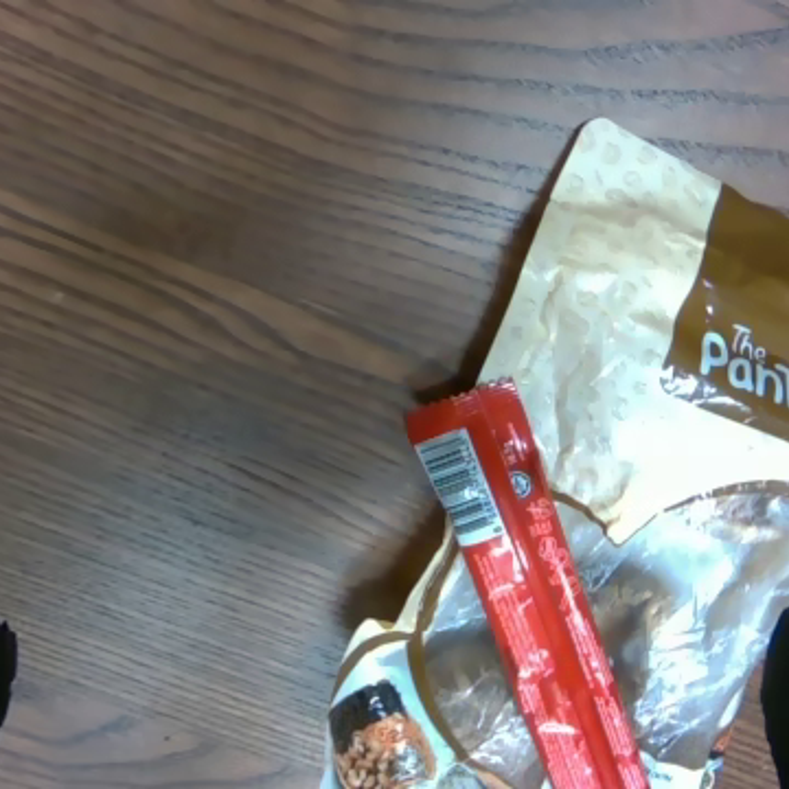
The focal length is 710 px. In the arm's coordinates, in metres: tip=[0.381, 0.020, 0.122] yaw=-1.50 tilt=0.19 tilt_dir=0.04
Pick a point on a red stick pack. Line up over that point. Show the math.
Red stick pack: pixel (472, 437)
Going straight down, the gripper lands at: (371, 398)
Error right in the picture ≈ 0.029 m
Error up in the picture ≈ -0.006 m
Picture right, in the arm's axes = (cos(yaw), sin(yaw)) = (cos(-1.50), sin(-1.50)) = (0.071, -0.997)
Picture up, in the arm's axes = (-sin(yaw), cos(yaw)) = (0.997, 0.071)
Move = error right · picture right + error up · picture up = 0.029 · (0.071, -0.997) + (-0.006) · (0.997, 0.071) = (-0.004, -0.029) m
Goal = tip + move = (0.381, 0.020) + (-0.004, -0.029) = (0.377, -0.009) m
Distance to move = √((-0.004)² + (-0.029)²) = 0.029 m
Lined up before moving (within 0.02 m)? 0.029 ≥ 0.02, so no
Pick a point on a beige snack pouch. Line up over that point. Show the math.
Beige snack pouch: pixel (763, 384)
Going straight down, the gripper lands at: (371, 398)
Error right in the picture ≈ 0.106 m
Error up in the picture ≈ 0.013 m
Picture right, in the arm's axes = (cos(yaw), sin(yaw)) = (cos(-1.50), sin(-1.50)) = (0.071, -0.997)
Picture up, in the arm's axes = (-sin(yaw), cos(yaw)) = (0.997, 0.071)
Move = error right · picture right + error up · picture up = 0.106 · (0.071, -0.997) + 0.013 · (0.997, 0.071) = (0.020, -0.105) m
Goal = tip + move = (0.381, 0.020) + (0.020, -0.105) = (0.401, -0.085) m
Distance to move = √(0.020² + (-0.105)²) = 0.107 m
Lined up before moving (within 0.02 m)? 0.107 ≥ 0.02, so no
